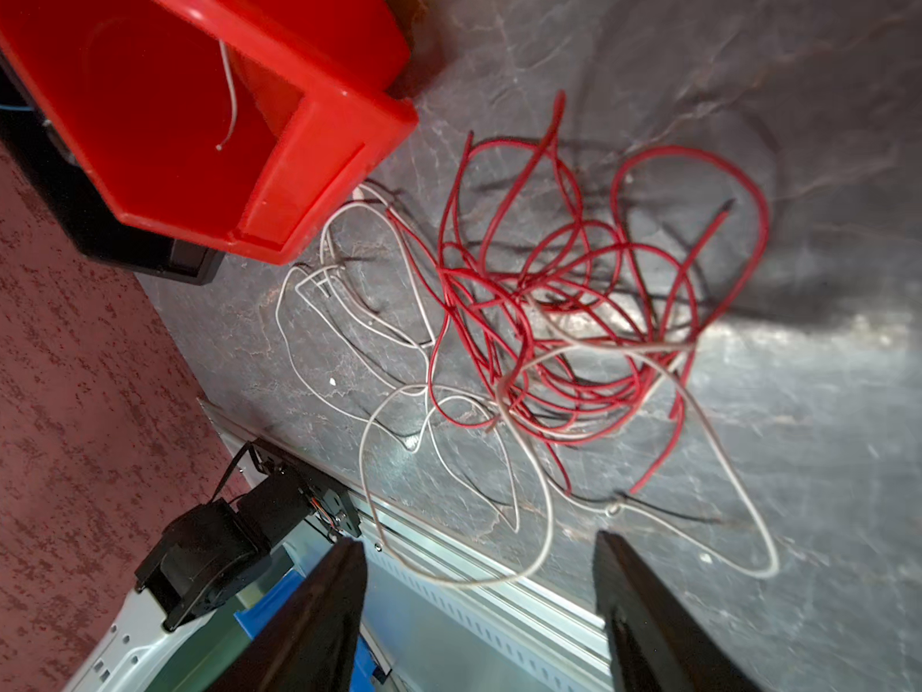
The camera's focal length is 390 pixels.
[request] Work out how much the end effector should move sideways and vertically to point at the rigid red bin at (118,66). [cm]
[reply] left: 15 centimetres and up: 11 centimetres
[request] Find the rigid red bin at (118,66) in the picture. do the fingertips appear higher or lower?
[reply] lower
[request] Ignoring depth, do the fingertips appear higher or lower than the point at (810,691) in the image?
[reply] higher
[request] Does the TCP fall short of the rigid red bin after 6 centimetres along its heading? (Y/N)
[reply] Y
